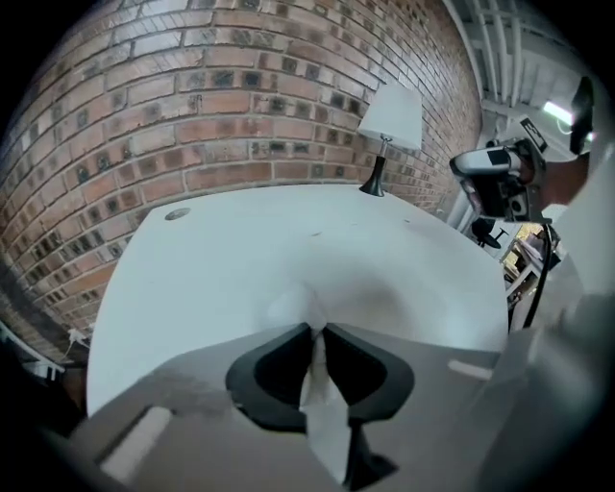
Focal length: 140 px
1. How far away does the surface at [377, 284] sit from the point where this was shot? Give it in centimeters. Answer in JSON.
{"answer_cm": 16.2}
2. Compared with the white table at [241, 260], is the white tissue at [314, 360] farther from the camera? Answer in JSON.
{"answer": false}
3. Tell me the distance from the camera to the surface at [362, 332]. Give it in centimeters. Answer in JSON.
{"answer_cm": 8.7}
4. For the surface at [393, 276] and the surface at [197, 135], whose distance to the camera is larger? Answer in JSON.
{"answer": "surface at [197, 135]"}
